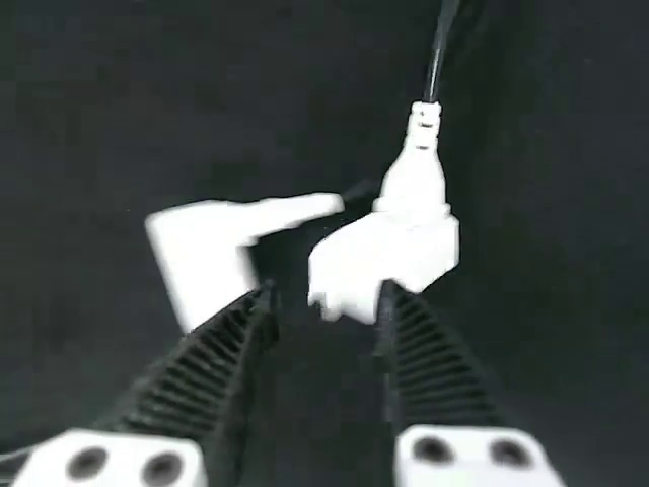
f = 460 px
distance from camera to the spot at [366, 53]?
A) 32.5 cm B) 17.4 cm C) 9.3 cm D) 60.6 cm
B
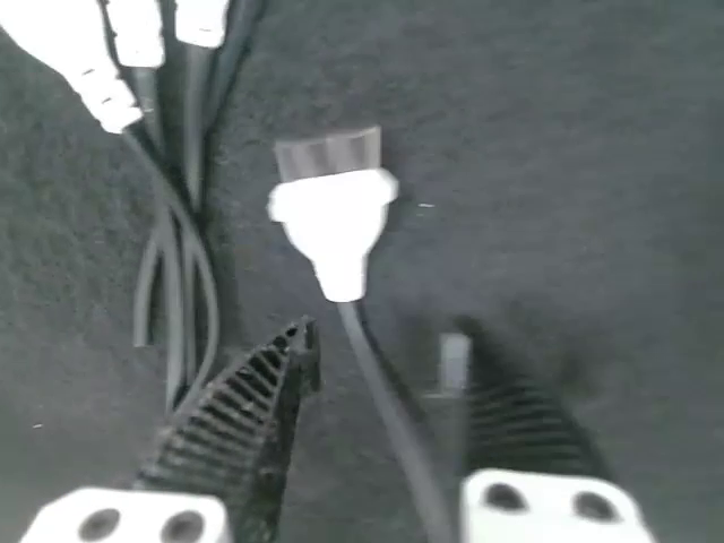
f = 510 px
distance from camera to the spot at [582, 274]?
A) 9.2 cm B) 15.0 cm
B
